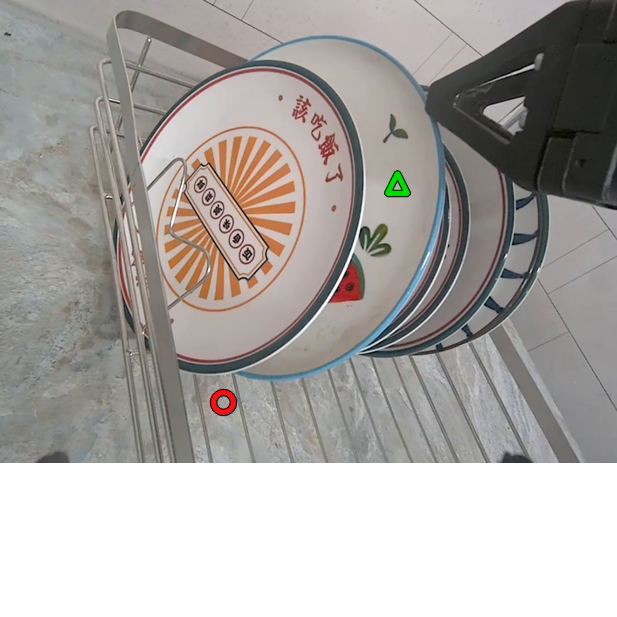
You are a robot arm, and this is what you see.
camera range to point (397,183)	25 cm.
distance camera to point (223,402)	31 cm.
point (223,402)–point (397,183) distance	18 cm.
